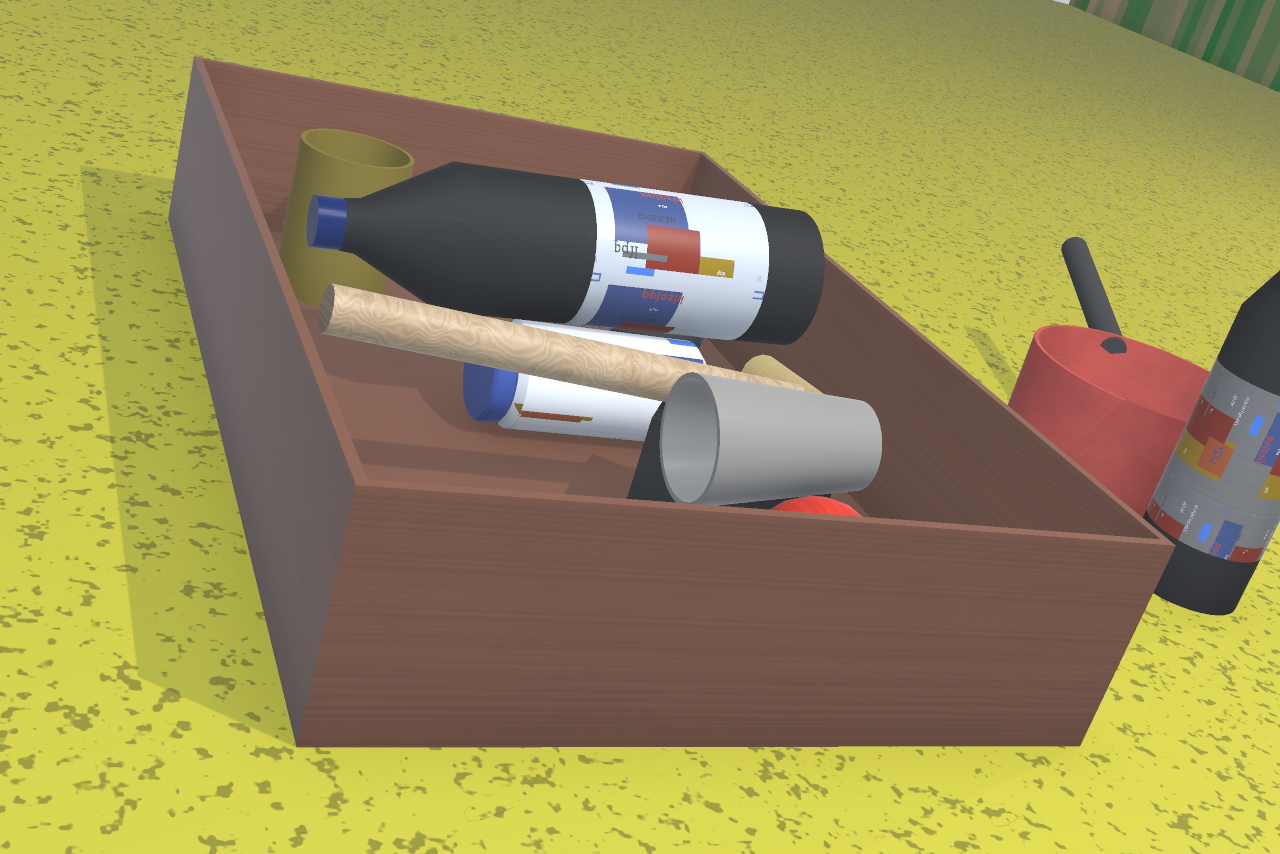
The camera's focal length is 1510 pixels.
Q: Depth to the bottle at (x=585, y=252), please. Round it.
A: Its depth is about 34 inches.
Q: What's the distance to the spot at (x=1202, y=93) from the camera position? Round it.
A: 164 inches.
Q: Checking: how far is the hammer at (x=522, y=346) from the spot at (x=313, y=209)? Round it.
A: It comes to 7 inches.
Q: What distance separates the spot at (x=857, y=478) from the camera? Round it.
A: The camera is 30 inches from the spot at (x=857, y=478).
